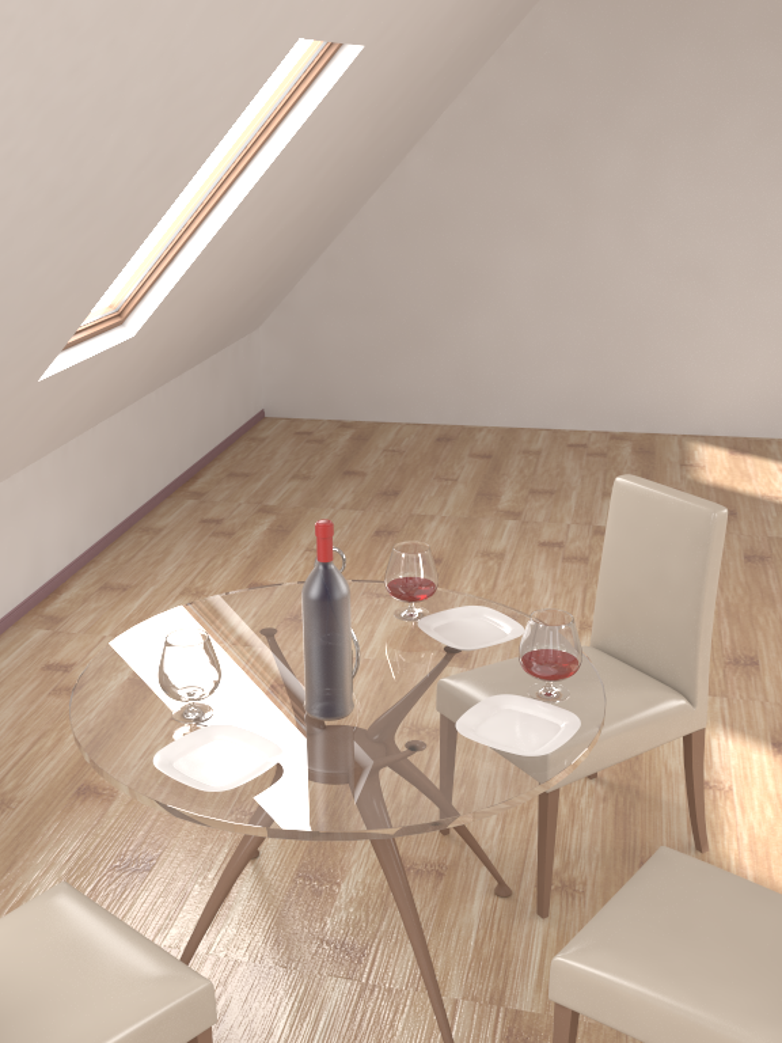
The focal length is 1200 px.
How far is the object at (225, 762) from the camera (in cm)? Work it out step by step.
Endpoints: (153, 761), (281, 751)
True span ≈ 25.6 cm
Apparent span = √((281 - 153)² + (761 - 751)²) = 128 px
Depth = focal length · true span / apparent span = 1200 · 25.6 / 128 = 240.0 cm
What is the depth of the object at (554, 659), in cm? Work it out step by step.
Endpoints: (550, 608), (550, 699)
True span ≈ 19.6 cm
Apparent span = 699 - 608 = 91 px
Depth = focal length · true span / apparent span = 1200 · 19.6 / 91 = 258.5 cm
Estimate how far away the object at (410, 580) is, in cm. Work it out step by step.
Endpoints: (399, 542), (418, 618)
True span ≈ 19.8 cm
Apparent span = √((418 - 399)² + (618 - 542)²) = 78 px
Depth = focal length · true span / apparent span = 1200 · 19.8 / 78 = 304.6 cm
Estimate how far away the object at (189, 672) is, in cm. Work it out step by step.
Endpoints: (192, 627), (192, 729)
True span ≈ 22.0 cm
Apparent span = 729 - 627 = 102 px
Depth = focal length · true span / apparent span = 1200 · 22.0 / 102 = 258.8 cm
